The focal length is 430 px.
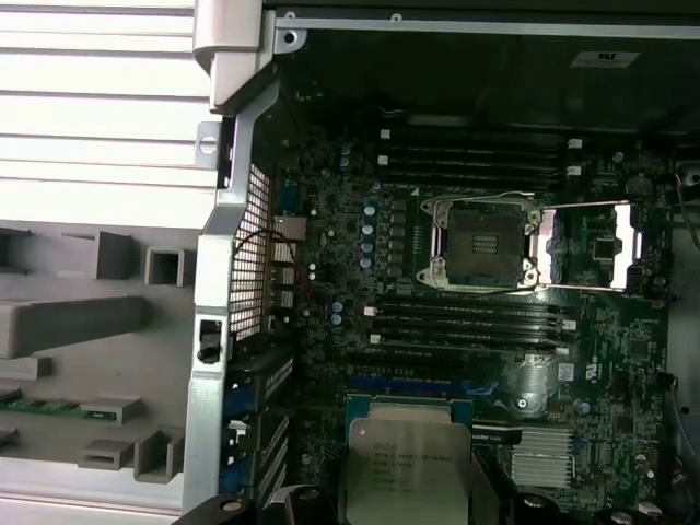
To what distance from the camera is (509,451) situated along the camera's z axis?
1.071 ft

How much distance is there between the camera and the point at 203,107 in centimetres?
37.5

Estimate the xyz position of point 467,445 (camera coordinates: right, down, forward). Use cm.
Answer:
(3.8, 5.7, 13.9)

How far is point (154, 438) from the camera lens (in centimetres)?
34.3

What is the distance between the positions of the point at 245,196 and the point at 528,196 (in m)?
0.223

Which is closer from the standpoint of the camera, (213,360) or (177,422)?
(213,360)

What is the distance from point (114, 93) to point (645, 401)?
50.8cm

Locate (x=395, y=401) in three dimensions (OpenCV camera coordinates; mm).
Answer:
(16, 47, 150)

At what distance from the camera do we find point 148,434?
34.3 cm

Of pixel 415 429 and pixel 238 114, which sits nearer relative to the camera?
pixel 415 429

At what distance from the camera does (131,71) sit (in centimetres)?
38.0

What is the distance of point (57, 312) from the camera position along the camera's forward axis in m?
0.265

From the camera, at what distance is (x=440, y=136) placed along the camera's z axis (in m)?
0.339

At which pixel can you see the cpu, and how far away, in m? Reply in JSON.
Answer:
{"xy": [410, 471], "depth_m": 0.140}

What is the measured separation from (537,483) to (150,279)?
13.12 inches

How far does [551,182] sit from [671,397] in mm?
186

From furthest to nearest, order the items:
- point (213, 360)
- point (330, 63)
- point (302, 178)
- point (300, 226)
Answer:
point (302, 178)
point (300, 226)
point (330, 63)
point (213, 360)

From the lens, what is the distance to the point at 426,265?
0.337 metres
